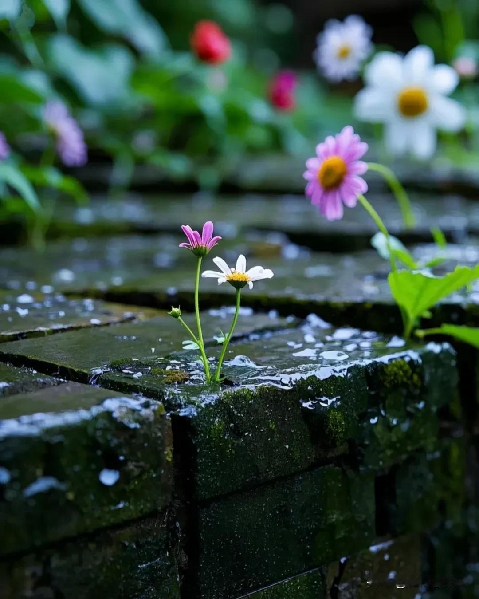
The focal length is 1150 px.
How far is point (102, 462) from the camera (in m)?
0.61
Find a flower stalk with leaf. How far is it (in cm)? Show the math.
Location: (222, 277)
Edges: (210, 220), (210, 382)
Span in pixels = 382 - 220 = 162 px
Physical span ≈ 9.3 cm
Distance = focal length * physical span / span in pixels = 1150 * 9.3 / 162 = 66.0 cm
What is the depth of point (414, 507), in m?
0.81
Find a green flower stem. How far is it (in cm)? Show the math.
Location: (199, 323)
Edges: (198, 257), (206, 381)
Span in pixels = sqrt((206 - 198)^2 + (381 - 257)^2) = 124 px
Physical span ≈ 7.3 cm
Distance = focal length * physical span / span in pixels = 1150 * 7.3 / 124 = 67.7 cm
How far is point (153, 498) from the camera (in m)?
0.63
